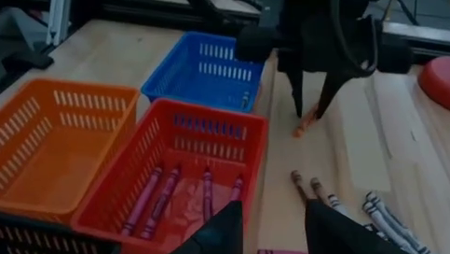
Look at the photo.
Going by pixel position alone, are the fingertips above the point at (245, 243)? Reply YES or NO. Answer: YES.
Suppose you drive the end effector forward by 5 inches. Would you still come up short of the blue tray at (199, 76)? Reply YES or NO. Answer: YES.
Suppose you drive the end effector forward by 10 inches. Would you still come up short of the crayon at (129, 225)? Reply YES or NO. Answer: NO.
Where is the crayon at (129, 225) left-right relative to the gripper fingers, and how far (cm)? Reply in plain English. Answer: The lateral shift required before the jaws line up with the crayon at (129, 225) is 10.8 centimetres left.
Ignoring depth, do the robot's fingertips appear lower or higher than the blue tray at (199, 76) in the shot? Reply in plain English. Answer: In the shot, the robot's fingertips appear lower than the blue tray at (199, 76).
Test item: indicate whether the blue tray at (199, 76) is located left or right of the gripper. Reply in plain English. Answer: For alignment with the blue tray at (199, 76), the direction of travel is left.
